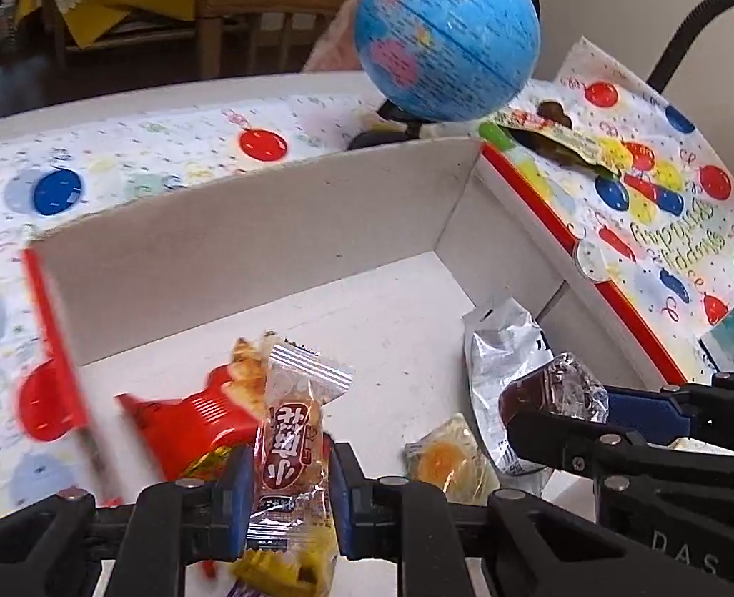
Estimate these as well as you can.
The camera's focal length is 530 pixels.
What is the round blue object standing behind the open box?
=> A globe
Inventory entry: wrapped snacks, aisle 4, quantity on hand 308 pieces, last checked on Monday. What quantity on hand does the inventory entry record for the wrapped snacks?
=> 308 pieces
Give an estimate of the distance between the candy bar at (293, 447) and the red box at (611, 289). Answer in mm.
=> 220 mm
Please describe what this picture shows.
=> A black gripper holds a small wrapped snack above an open white box with red edges containing other packets, on a table with a balloon-patterned cover and a globe behind the box.
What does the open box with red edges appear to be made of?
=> The box appears to be made of cardboard.
